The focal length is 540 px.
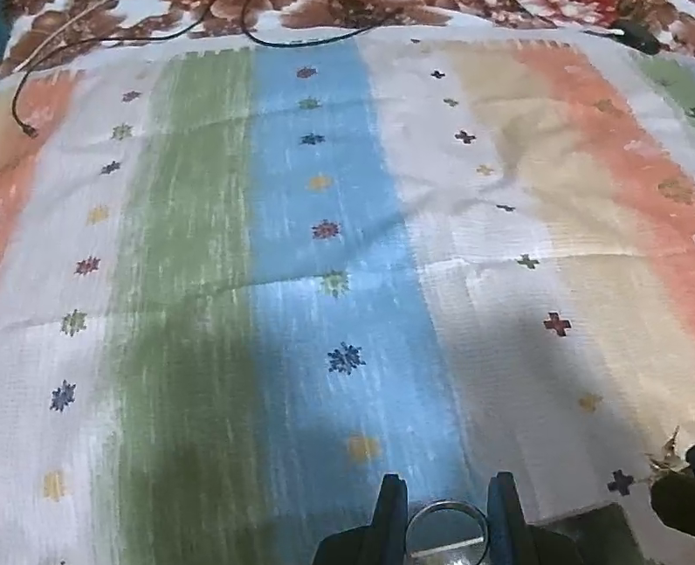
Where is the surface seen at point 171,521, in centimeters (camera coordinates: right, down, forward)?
(-10.1, 12.4, 26.1)

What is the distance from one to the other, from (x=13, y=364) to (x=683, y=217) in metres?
0.566

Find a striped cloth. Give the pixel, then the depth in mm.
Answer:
(280, 276), 377 mm

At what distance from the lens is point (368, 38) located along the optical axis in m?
0.628

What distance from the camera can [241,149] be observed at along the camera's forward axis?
1.554 ft

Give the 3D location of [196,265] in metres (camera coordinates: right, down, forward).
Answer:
(-0.111, -0.015, 0.385)

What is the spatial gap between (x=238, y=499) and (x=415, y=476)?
3.92 inches

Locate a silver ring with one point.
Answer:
(448, 527)

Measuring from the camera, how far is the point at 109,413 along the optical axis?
30.4cm

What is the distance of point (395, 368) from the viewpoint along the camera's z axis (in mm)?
327

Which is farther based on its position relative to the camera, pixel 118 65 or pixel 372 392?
pixel 118 65

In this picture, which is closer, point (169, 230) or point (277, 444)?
point (277, 444)

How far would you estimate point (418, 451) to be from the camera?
0.292m

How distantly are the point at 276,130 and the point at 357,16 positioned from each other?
0.298m

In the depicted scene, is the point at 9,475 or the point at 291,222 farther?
the point at 291,222

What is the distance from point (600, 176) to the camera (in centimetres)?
45.4

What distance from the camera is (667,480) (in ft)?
0.420

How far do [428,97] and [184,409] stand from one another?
39.1 centimetres

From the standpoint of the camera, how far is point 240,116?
0.508 m
